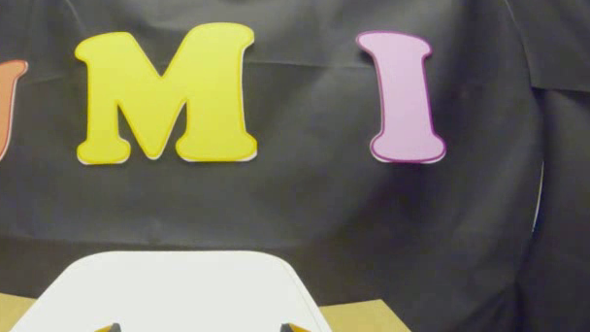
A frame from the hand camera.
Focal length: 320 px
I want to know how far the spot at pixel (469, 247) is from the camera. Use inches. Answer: Maybe 25.1 in.
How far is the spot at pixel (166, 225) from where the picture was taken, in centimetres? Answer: The camera is 53.1 cm from the spot at pixel (166, 225).
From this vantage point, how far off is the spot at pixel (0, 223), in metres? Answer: It's about 0.429 m away.
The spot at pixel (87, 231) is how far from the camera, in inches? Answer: Close to 19.3 in.
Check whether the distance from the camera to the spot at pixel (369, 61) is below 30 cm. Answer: No.
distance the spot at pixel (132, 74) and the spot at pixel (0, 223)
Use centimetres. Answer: The distance is about 47.4 cm.
